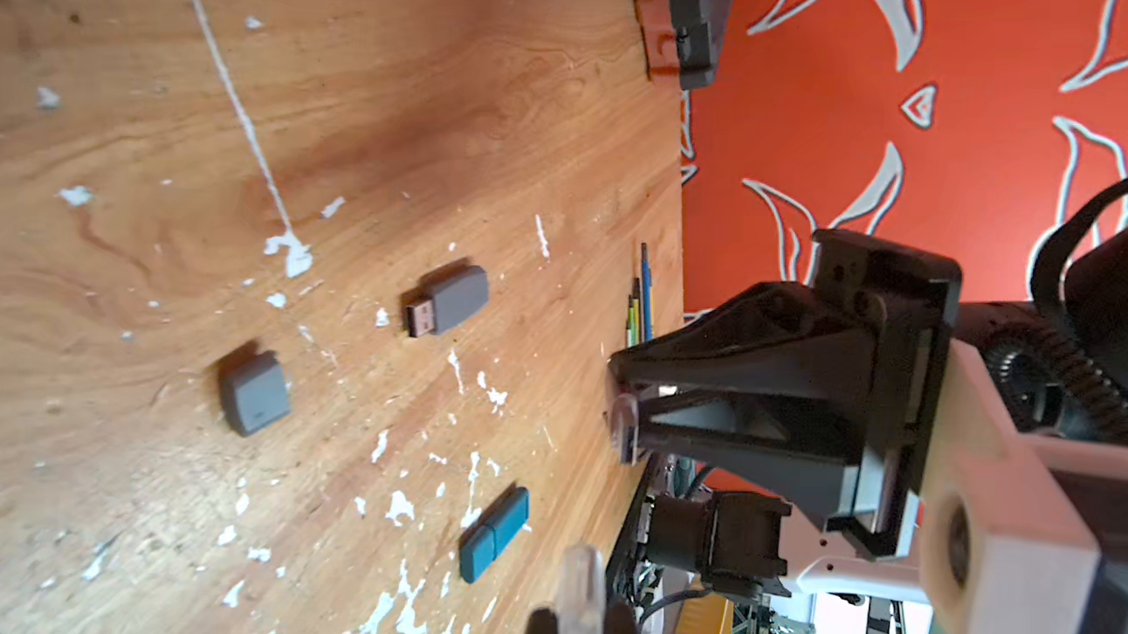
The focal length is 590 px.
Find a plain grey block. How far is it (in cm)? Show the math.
Position in the image: (253, 388)
Edge pixels: (240, 365), (269, 422)
Size in pixels = sqrt((269 - 240)^2 + (422 - 365)^2) = 64 px
Physical size ≈ 1.7 cm
Depth = focal length * physical size / size in pixels = 590 * 1.7 / 64 = 15.7 cm
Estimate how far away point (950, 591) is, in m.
0.144
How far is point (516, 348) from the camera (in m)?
0.311
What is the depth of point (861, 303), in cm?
21.2
